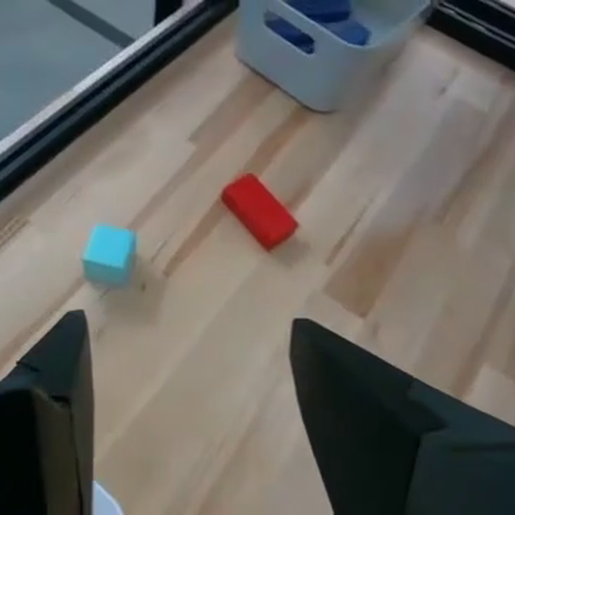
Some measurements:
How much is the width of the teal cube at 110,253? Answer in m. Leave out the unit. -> 0.036
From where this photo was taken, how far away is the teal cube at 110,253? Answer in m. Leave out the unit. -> 0.311
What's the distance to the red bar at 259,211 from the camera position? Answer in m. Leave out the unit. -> 0.360
